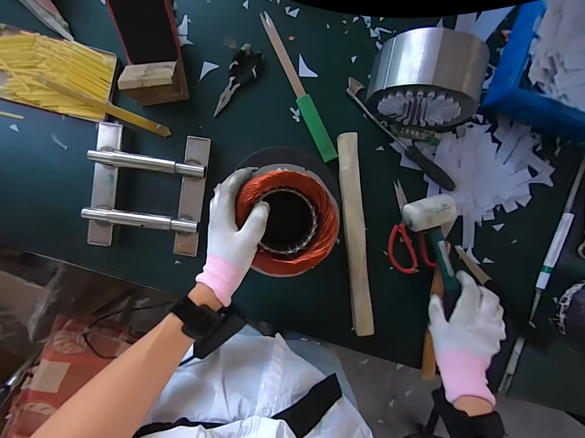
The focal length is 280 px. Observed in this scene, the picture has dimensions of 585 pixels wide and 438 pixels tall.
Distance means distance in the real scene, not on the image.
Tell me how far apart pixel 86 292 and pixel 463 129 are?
1.06 metres

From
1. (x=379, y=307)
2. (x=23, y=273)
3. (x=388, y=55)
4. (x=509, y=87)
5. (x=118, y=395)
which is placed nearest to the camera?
(x=118, y=395)

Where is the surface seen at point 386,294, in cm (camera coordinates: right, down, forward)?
(20.5, 16.4, 61.7)

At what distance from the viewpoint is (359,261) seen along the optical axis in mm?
467

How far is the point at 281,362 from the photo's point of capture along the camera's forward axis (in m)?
0.37

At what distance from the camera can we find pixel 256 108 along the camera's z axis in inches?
18.95

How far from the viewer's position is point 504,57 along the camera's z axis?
46.8 cm

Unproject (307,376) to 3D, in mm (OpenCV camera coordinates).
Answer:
(20, 209, 372)

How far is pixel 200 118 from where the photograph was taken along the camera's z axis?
0.48 meters

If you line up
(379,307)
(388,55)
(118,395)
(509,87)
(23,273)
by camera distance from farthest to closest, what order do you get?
1. (23,273)
2. (379,307)
3. (509,87)
4. (388,55)
5. (118,395)

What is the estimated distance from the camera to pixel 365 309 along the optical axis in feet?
1.55

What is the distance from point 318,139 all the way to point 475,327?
0.36 m

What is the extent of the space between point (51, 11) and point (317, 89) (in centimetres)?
44.2

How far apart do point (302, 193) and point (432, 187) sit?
263 millimetres

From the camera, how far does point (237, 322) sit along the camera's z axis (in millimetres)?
359

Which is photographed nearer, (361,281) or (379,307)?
(361,281)

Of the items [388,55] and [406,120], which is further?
[406,120]

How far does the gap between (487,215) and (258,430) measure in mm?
484

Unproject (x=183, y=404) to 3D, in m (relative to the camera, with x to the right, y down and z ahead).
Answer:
(-0.123, 0.210, 0.319)

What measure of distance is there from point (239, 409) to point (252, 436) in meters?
0.04

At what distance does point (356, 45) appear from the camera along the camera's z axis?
482 mm

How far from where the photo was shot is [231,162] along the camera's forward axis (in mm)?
481
